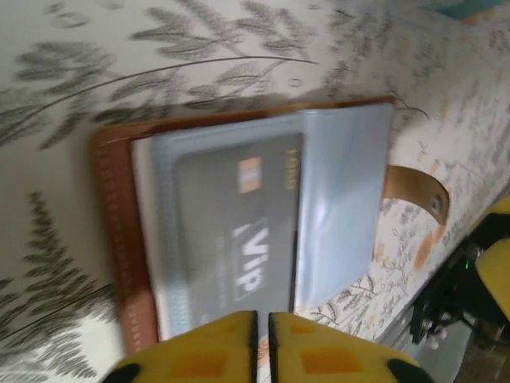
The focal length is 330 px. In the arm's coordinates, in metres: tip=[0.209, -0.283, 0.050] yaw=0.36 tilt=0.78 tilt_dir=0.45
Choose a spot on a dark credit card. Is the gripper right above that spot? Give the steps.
Dark credit card: at (238, 230)
Where the gripper would land: (210, 288)
Offset right in the picture: about 0.013 m
Offset up in the picture: about 0.018 m
Picture right, in the arm's axes = (cos(yaw), sin(yaw)) = (cos(0.36), sin(0.36)) = (0.936, 0.352)
Picture up, in the arm's axes = (-sin(yaw), cos(yaw)) = (-0.352, 0.936)
Move = offset right * picture right + offset up * picture up = 0.013 * (0.936, 0.352) + 0.018 * (-0.352, 0.936) = (0.006, 0.021) m
New position = tip + move = (0.209, -0.283) + (0.006, 0.021) = (0.215, -0.262) m
Length of the move = sqrt(0.006^2 + 0.021^2) = 0.022 m
Lined up (within 0.02 m)? 0.022 >= 0.02, so no
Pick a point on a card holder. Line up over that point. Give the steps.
Card holder: at (340, 196)
Where the gripper would land: (210, 288)
Offset right in the picture: about 0.078 m
Offset up in the picture: about 0.011 m
Picture right, in the arm's axes = (cos(yaw), sin(yaw)) = (cos(0.36), sin(0.36)) = (0.936, 0.352)
Picture up, in the arm's axes = (-sin(yaw), cos(yaw)) = (-0.352, 0.936)
Move = offset right * picture right + offset up * picture up = 0.078 * (0.936, 0.352) + 0.011 * (-0.352, 0.936) = (0.069, 0.038) m
New position = tip + move = (0.209, -0.283) + (0.069, 0.038) = (0.278, -0.245) m
Length of the move = sqrt(0.069^2 + 0.038^2) = 0.079 m
Lined up before moving (within 0.02 m)? 0.079 >= 0.02, so no
